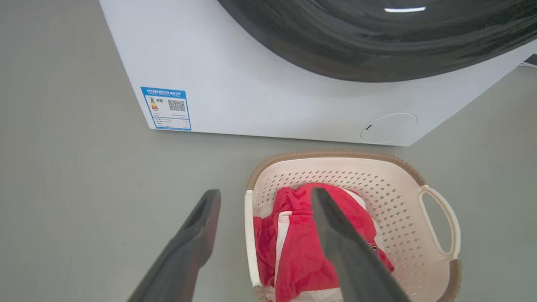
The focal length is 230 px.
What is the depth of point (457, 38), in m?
0.249
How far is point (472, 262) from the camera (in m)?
0.463
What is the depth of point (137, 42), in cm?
27.5
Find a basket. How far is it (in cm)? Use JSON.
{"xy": [374, 174], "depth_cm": 40.0}
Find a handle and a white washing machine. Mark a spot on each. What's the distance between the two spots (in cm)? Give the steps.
Handle: pixel (425, 189), depth ≈ 35.5 cm
White washing machine: pixel (330, 70), depth ≈ 29.0 cm
Difference across the image ≈ 23.6 cm
Depth difference = 35.5 - 29.0 = 6.5 cm
Distance = √(difference across the image² + depth difference²) = √(23.6² + 6.5²) = 24.5 cm
